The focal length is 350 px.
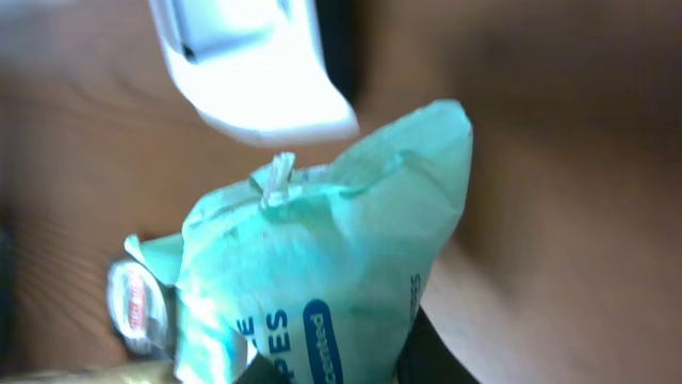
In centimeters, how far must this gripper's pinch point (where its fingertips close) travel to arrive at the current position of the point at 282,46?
12.2

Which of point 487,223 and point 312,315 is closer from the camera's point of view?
point 312,315

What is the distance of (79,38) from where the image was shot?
368 mm

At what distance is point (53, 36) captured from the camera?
0.393 m

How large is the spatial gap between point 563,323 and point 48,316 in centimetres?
46.0

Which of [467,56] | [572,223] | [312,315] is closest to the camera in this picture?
[312,315]

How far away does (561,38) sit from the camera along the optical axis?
0.551 feet

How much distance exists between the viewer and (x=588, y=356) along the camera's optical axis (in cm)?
15.6

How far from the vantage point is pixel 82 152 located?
35.1 cm

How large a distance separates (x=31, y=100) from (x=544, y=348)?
551mm

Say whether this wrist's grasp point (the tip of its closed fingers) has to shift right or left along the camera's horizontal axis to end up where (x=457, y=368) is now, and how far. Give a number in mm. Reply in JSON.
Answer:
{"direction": "right", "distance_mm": 21}

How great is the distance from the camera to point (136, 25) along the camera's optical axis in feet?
1.061

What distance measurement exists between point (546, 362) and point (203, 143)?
0.262 m

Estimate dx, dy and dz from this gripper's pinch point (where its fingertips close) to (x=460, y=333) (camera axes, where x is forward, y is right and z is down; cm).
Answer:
(8.6, 6.5, 4.0)

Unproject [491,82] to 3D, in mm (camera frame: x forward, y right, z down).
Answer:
(181, 81, -57)

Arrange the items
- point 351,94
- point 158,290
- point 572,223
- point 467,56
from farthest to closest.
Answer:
point 158,290, point 351,94, point 467,56, point 572,223

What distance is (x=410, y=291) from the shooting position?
0.070 m

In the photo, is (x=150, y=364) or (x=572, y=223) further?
(x=150, y=364)

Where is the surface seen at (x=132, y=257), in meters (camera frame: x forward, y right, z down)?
(0.300, -0.179, 0.059)

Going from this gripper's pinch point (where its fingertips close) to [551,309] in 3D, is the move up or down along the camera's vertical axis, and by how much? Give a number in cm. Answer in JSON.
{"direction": "down", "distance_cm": 2.2}

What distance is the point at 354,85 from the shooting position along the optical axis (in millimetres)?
216

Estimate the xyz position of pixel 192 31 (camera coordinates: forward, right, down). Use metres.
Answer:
(0.176, -0.075, -0.081)

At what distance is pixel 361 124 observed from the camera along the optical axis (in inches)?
8.36

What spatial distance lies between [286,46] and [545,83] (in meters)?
0.128

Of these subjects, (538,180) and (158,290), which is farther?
(158,290)

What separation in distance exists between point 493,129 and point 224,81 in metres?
0.143

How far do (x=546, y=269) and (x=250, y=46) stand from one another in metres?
0.178
